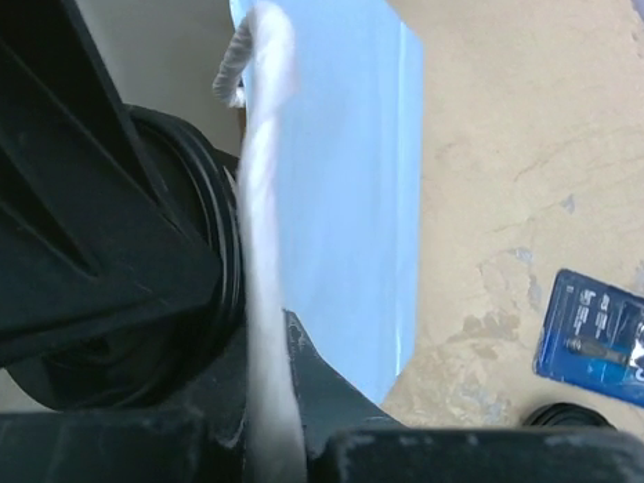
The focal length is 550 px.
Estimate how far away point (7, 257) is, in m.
0.080
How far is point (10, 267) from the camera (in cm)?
8.0
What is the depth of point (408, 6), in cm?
48.5
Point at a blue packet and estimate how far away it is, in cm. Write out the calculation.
Location: (617, 344)
Endpoints: (612, 395), (642, 299)
Apparent size = √((642 − 612)² + (395 − 299)²) = 101 px
Real size ≈ 9.9 cm
Distance from the camera = focal length × real size ÷ apparent size = 550 × 9.9 ÷ 101 = 53.9 cm
